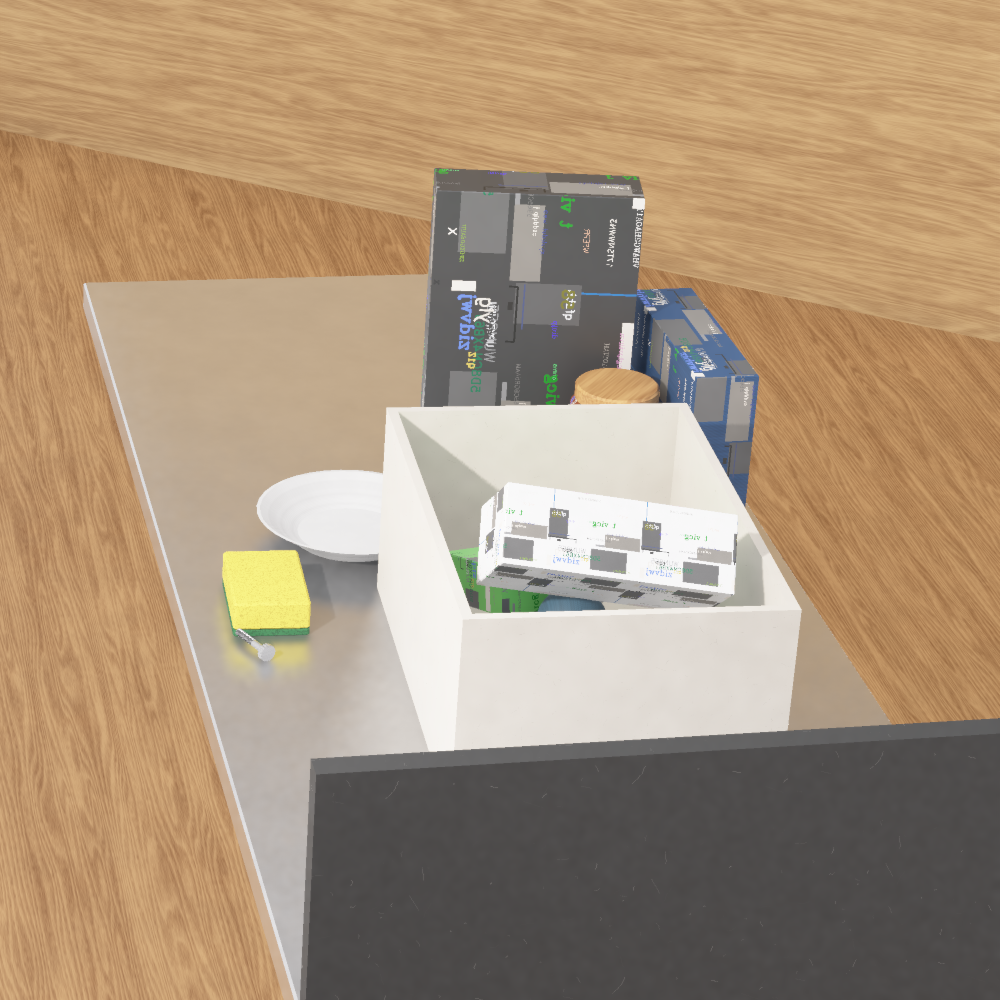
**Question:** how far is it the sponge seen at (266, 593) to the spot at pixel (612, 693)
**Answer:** It comes to 0.39 m.

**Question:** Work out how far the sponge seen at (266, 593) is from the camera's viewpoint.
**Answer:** About 2.76 m from the camera.

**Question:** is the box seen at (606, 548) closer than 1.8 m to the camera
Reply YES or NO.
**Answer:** NO

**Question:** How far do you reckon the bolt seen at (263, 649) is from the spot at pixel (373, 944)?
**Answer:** Straight line: 0.58 m.

